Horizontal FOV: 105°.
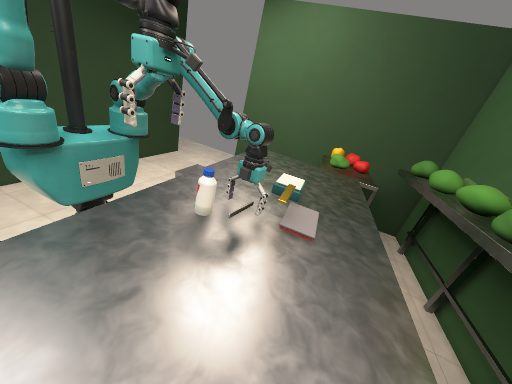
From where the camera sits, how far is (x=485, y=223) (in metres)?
1.073

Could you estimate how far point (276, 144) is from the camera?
2.849m

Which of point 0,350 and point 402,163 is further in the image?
point 402,163

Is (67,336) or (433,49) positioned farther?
(433,49)

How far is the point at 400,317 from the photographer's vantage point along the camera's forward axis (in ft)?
1.499

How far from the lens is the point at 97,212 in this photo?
1.740ft

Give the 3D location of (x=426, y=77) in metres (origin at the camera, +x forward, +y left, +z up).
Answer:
(2.066, -1.783, 1.197)

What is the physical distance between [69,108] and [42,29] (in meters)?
1.783

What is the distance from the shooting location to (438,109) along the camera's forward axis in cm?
211.4

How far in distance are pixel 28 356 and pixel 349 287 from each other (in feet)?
1.936

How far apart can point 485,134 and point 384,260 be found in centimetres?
219.0

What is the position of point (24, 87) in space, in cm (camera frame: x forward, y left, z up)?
(54.4, 63.7, 28.8)

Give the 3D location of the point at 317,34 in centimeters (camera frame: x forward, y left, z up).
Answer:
(227.1, -70.7, 181.0)

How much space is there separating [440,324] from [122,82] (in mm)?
2392

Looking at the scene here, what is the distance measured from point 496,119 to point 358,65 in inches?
52.86

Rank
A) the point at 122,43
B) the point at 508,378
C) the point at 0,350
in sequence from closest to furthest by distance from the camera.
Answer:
the point at 0,350 < the point at 508,378 < the point at 122,43

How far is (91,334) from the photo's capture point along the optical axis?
29.6 centimetres

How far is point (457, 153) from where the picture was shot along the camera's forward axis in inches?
82.42

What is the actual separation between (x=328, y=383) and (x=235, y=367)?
14.9cm

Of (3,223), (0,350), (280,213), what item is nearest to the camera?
(0,350)

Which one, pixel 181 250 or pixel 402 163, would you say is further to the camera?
pixel 402 163

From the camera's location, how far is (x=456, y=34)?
1.895 metres

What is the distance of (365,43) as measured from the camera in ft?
7.051
